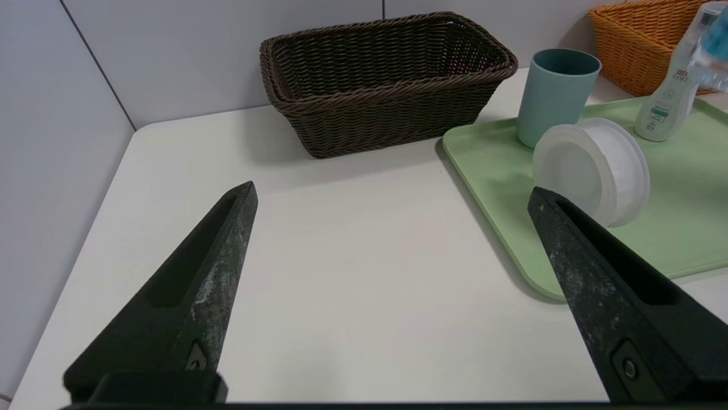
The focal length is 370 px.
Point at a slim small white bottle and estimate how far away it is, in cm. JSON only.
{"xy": [666, 109], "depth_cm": 42.9}
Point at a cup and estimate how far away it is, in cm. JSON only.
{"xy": [557, 103], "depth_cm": 40.3}
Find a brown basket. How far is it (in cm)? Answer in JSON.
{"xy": [388, 101], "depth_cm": 40.4}
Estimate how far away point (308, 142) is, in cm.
44.5
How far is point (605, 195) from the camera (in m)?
0.305
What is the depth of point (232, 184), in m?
0.451
